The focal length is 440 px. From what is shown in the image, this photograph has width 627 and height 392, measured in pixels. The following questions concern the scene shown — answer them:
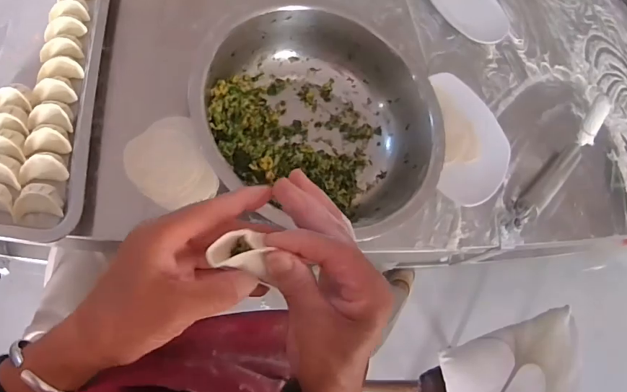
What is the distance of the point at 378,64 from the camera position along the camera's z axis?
1.821ft

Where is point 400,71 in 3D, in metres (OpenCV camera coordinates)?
(0.114, -0.150, 0.536)

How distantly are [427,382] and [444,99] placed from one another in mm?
465

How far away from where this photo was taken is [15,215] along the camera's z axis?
1.216 ft

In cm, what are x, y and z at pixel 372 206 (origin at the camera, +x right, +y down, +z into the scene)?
(6.7, 1.2, 49.6)

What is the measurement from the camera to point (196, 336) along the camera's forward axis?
57.6cm

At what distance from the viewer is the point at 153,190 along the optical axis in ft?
1.477

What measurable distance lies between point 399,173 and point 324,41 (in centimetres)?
19.5

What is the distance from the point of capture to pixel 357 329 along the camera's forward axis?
26.6 centimetres

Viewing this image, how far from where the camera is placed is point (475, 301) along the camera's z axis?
132.0 cm

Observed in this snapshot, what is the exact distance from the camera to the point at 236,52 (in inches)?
19.36

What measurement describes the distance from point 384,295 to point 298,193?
0.086 metres

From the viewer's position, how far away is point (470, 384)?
66.5cm

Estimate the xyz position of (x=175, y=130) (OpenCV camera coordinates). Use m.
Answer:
(-0.148, -0.071, 0.456)

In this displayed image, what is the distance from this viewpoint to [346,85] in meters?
0.572
